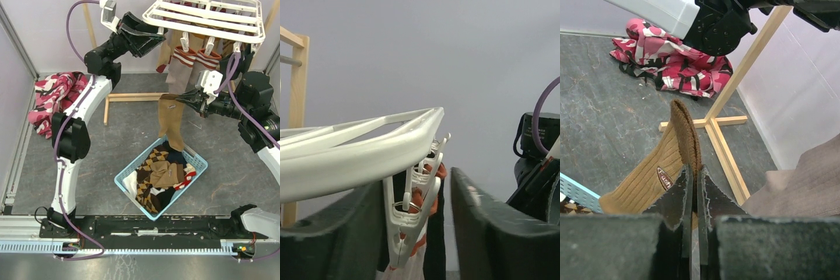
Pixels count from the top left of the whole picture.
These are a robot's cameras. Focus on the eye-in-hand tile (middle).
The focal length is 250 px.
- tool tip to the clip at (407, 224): 1.2 inches
